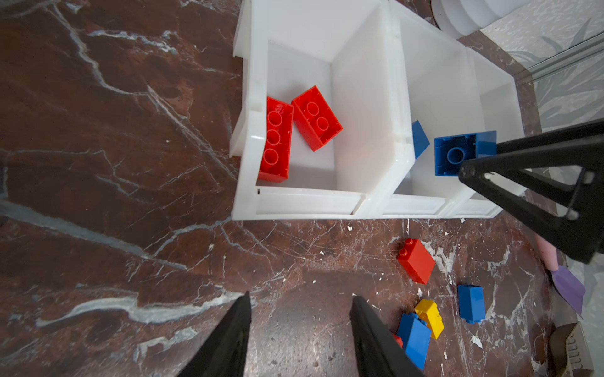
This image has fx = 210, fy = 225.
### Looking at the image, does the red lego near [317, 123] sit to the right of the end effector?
yes

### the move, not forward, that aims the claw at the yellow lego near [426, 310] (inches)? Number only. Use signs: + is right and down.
[5.7, 5.5]

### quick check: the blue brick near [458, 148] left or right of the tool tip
right

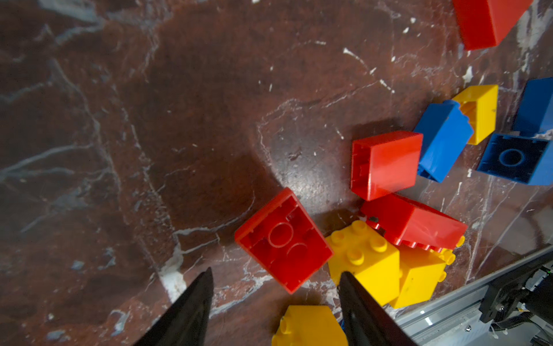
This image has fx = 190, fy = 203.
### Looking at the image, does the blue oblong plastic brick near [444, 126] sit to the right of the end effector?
yes

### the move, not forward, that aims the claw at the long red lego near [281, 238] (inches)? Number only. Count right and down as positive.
[0.1, -0.7]

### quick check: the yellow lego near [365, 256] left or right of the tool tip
right

